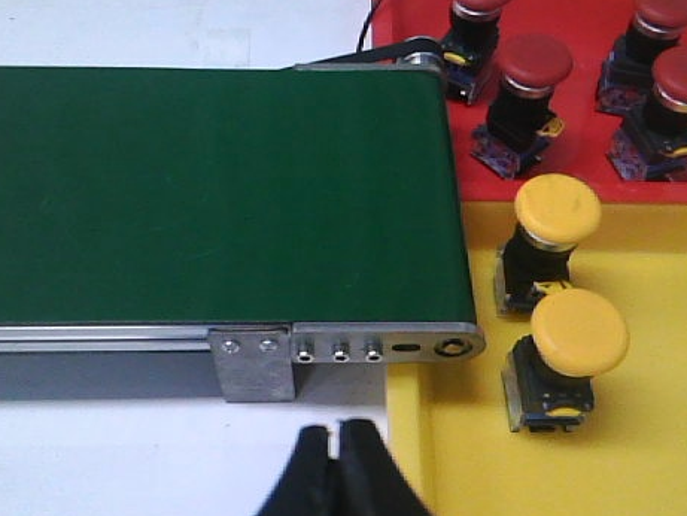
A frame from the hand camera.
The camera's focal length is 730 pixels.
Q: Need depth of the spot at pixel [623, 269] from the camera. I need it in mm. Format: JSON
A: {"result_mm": 400}
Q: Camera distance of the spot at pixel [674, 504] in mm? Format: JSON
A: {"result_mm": 326}
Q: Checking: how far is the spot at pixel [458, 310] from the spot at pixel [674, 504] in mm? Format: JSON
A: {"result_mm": 135}
